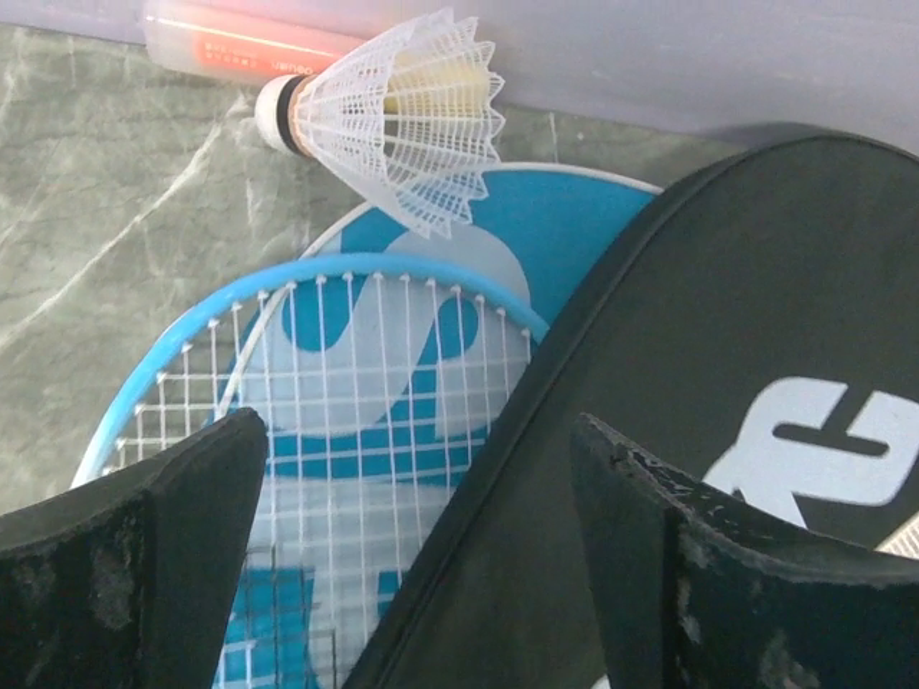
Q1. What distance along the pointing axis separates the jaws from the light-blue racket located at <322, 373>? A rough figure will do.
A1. 4 cm

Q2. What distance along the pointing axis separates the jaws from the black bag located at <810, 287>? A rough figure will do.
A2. 8 cm

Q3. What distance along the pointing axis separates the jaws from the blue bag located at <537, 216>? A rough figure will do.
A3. 9 cm

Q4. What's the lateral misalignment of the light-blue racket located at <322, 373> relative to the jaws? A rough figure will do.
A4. left: 3 cm

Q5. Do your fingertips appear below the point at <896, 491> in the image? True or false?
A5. false

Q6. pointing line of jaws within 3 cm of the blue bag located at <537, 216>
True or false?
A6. false

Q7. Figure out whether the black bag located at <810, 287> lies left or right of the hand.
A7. right

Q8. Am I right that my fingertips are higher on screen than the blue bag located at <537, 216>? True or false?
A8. false

